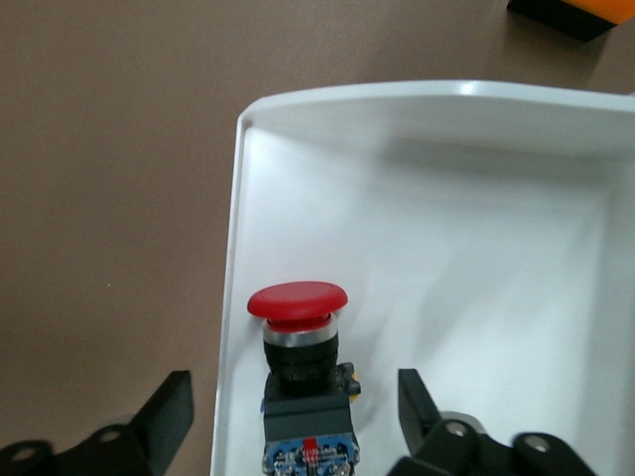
Which is the closer of the two, the red button at 299,341 or pixel 201,191? I'd say the red button at 299,341.
How far is the red button at 299,341 away from pixel 246,418? Around 5.3 centimetres, point to point.
Is pixel 573,48 located more distant from the camera compared to pixel 246,418? Return a boolean. True
Quick one: depth of pixel 439,122? The depth is 13.6 centimetres.
How far does pixel 475,53 lie from the point of view of this shot? Depth: 31.2 centimetres.
Pixel 475,59 — depth? I'd estimate 31.2 centimetres.
Give me the depth of pixel 219,221. About 31.2 centimetres from the camera.
How much distance lies between pixel 439,122 and pixel 475,59, point to point? About 22.3 centimetres, straight-line.
